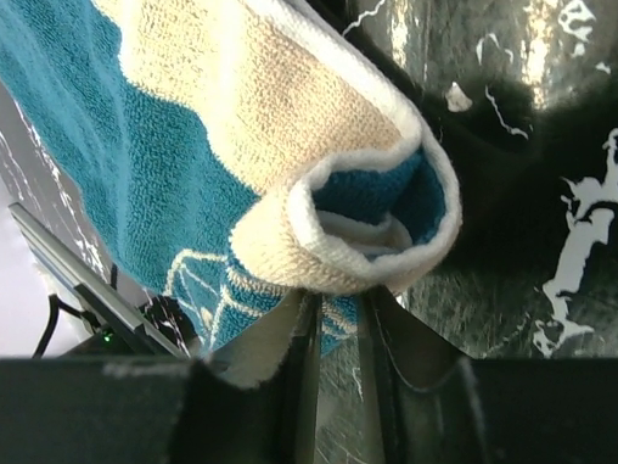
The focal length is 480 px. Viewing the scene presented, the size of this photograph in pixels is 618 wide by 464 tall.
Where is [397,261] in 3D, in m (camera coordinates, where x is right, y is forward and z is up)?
(0.022, 0.115, -0.007)

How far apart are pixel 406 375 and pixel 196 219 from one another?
0.125 m

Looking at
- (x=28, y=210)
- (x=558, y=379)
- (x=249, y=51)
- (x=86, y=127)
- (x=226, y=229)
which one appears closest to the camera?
(x=558, y=379)

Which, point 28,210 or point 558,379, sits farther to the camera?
point 28,210

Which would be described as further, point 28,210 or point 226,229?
point 28,210

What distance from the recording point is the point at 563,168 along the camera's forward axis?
9.4cm

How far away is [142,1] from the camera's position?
0.136m

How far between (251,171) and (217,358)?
71 millimetres

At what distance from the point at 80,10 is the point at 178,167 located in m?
0.068

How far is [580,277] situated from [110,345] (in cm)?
46.7

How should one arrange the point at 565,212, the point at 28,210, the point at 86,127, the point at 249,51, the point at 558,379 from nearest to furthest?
the point at 558,379 → the point at 565,212 → the point at 249,51 → the point at 86,127 → the point at 28,210

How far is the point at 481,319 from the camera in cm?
13.3

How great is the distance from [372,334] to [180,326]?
0.919 ft

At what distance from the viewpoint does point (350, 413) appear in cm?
22.3

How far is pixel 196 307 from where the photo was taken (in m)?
0.216

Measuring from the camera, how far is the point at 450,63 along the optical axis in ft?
0.335

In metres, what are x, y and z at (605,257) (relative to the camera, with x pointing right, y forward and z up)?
(0.063, 0.097, -0.006)

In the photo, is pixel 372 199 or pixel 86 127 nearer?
pixel 372 199

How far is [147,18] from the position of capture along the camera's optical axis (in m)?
0.138

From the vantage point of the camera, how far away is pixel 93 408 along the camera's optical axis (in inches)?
1.34

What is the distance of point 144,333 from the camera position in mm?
448

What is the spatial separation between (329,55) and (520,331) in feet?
0.287

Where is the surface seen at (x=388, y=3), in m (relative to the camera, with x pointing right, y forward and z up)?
(0.018, 0.106, 0.052)
